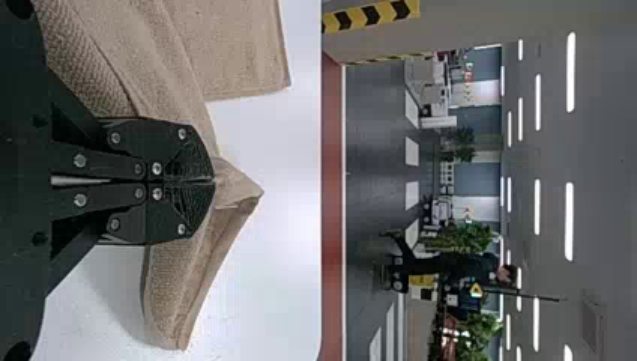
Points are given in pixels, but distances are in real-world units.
d(the point at x=582, y=100, the point at x=413, y=75):
2.80 meters
d(the point at x=209, y=77, the point at x=476, y=24):
2.32 meters
d(the point at x=570, y=265, the point at x=341, y=325):
4.40 meters
depth offset the point at x=413, y=75 relative to the point at x=476, y=24:
4.37 meters
range to the point at x=209, y=77:
0.33 meters
extra depth of the point at x=582, y=100 over the point at x=341, y=325:
1.69 meters
the point at x=570, y=265 depth (from camera):
5.27 meters
the point at x=592, y=176 depth from viewpoint:
4.41 meters
